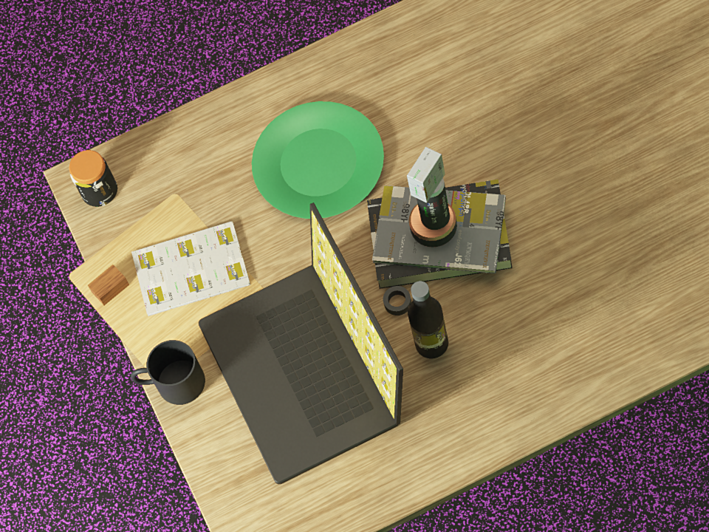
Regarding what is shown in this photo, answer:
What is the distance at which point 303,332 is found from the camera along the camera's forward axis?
346.6 cm

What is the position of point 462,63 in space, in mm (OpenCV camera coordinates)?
(207, -388, 3682)

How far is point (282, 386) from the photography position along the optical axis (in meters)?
3.427

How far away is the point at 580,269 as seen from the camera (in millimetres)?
3466

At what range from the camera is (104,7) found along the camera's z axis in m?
4.938

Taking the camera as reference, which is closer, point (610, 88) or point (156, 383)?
point (156, 383)

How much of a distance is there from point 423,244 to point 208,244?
409 mm

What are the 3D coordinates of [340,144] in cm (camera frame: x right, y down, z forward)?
(-2.6, -23.0, 363.4)

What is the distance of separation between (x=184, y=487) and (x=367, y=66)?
1.166 m

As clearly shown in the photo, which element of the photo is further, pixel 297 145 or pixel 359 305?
pixel 297 145

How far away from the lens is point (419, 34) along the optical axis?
372.2cm

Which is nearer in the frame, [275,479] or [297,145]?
[275,479]

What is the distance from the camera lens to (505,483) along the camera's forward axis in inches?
167.50

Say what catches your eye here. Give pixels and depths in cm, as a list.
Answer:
- mug (173, 372): 347.3 cm
- box (426, 174): 325.8 cm

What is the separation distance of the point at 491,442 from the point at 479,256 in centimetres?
34.2

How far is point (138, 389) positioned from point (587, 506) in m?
1.071

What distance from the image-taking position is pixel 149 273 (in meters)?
3.560

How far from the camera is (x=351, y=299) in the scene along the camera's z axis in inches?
130.53
